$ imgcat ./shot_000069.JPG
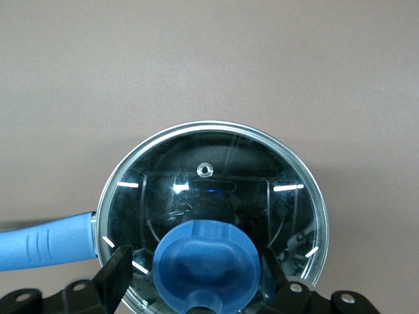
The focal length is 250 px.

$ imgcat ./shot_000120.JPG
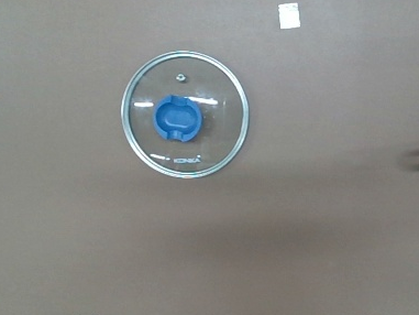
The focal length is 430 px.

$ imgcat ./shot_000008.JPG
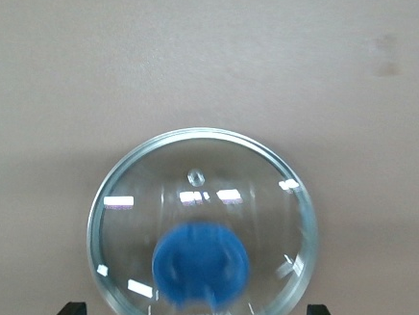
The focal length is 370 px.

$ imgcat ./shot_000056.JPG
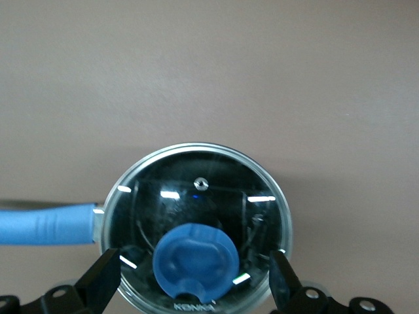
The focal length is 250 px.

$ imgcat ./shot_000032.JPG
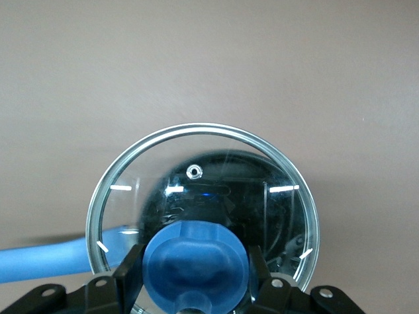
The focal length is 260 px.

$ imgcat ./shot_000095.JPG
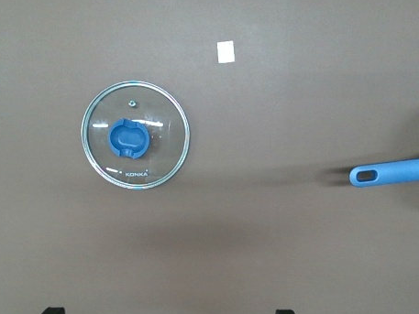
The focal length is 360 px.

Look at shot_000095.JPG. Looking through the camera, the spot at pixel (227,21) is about 54.2 cm away.
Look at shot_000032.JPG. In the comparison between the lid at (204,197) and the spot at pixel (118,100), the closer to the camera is the lid at (204,197).
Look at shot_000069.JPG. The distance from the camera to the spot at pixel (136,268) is 18.1 cm.
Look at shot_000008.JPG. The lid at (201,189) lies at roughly 28.4 cm from the camera.
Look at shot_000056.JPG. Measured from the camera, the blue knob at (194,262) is 18.0 cm away.
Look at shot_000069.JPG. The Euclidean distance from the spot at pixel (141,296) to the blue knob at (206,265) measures 7.8 cm.
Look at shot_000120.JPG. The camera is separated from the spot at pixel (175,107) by 55.6 cm.
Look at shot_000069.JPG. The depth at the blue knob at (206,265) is 13.9 cm.
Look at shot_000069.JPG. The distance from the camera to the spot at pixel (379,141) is 26.8 cm.
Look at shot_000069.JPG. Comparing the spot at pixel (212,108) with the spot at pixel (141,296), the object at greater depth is the spot at pixel (212,108).
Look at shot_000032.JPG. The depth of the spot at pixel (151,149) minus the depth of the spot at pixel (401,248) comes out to -13.1 cm.
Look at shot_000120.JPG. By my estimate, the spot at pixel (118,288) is 64.6 cm from the camera.
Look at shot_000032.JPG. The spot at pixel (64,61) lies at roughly 31.3 cm from the camera.
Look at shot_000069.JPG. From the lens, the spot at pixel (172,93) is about 26.4 cm away.
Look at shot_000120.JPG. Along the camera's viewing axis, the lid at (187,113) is 55.3 cm out.
